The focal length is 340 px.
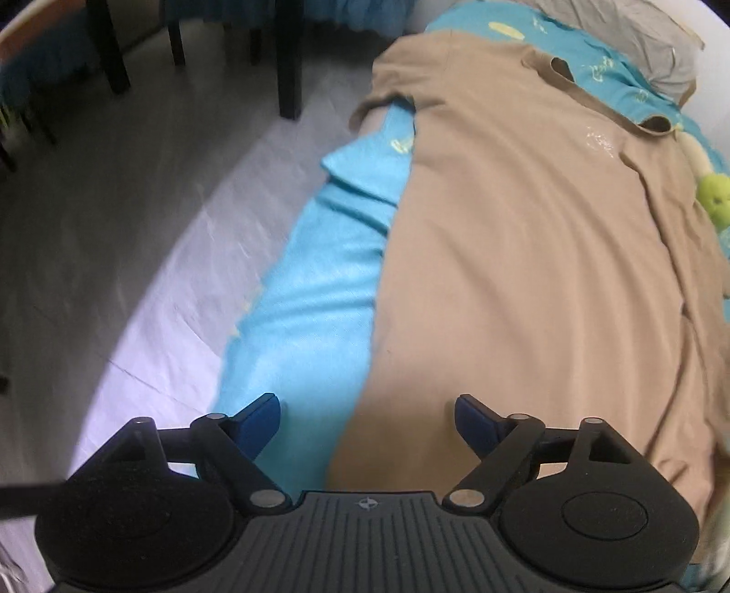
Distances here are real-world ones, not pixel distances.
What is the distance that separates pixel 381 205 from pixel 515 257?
0.323 feet

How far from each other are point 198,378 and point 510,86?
2.115 ft

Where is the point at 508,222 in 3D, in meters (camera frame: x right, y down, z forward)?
(0.095, -0.066, 0.214)

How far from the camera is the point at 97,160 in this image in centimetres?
66.7

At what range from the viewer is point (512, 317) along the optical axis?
0.616 feet

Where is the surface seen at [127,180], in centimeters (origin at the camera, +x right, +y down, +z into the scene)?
(-61.3, -35.3, 65.6)

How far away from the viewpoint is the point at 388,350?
0.175m

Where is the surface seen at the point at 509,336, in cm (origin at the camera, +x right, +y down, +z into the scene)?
(8.0, 1.0, 18.4)

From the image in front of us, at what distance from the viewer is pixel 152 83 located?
0.790 meters

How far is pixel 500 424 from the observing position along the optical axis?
104 millimetres

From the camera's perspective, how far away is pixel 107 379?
1.695 ft

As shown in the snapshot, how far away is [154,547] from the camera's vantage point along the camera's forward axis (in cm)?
4.0

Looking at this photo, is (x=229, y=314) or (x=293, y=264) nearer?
(x=293, y=264)

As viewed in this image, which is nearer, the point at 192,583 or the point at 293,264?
the point at 192,583

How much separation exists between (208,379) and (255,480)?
552mm

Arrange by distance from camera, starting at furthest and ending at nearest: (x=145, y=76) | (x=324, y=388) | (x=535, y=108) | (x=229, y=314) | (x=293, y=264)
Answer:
(x=145, y=76) → (x=229, y=314) → (x=535, y=108) → (x=293, y=264) → (x=324, y=388)

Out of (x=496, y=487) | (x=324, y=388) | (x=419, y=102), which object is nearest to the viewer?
(x=496, y=487)

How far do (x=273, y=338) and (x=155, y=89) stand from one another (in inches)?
45.97

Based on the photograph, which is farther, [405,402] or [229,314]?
[229,314]

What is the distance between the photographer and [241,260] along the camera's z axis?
0.631m

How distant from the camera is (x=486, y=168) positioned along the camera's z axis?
0.229 m

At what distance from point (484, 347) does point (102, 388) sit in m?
0.678

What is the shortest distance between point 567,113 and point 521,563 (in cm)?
44.7
